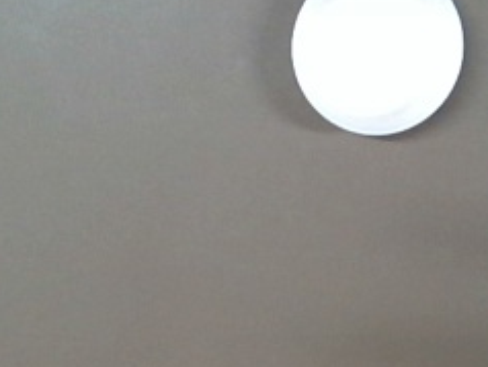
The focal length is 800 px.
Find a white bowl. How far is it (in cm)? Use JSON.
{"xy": [378, 31], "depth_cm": 58.8}
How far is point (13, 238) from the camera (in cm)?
63.5
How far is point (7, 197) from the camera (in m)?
0.627
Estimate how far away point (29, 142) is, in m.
0.616
